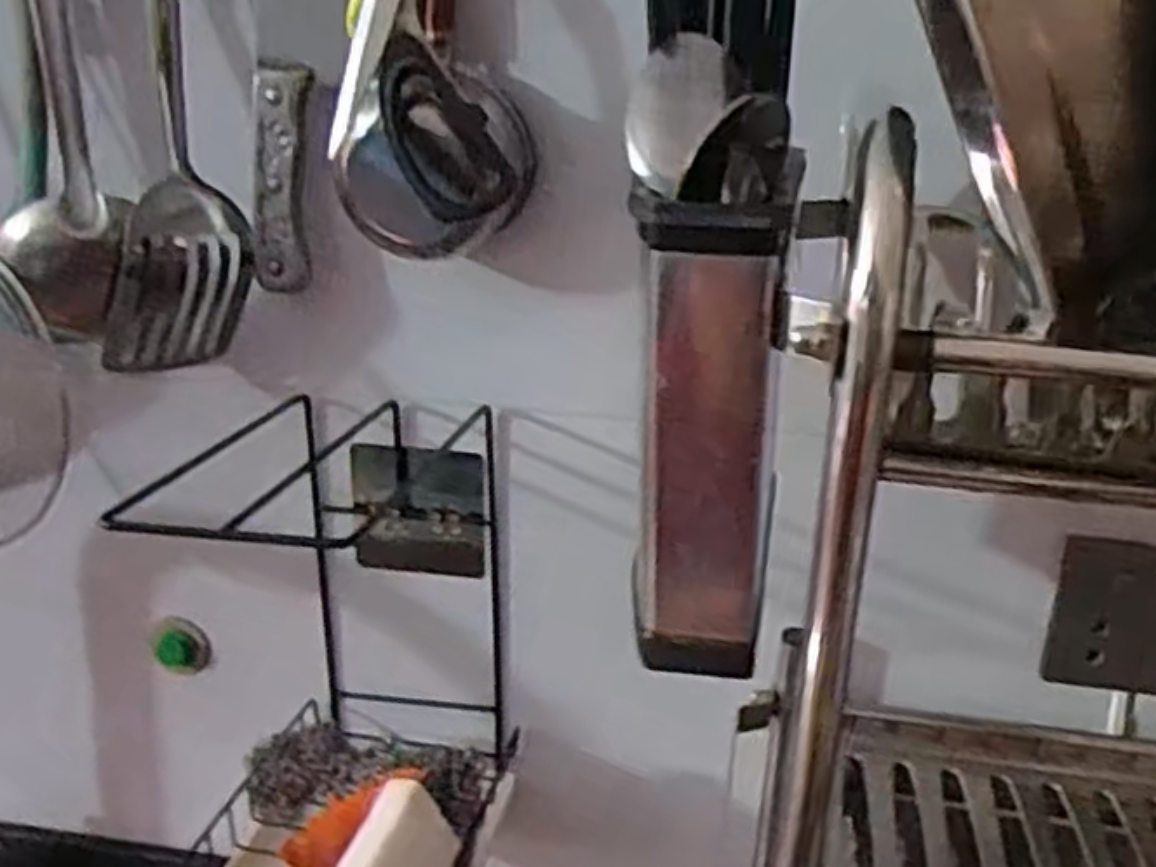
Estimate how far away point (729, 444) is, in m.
0.337
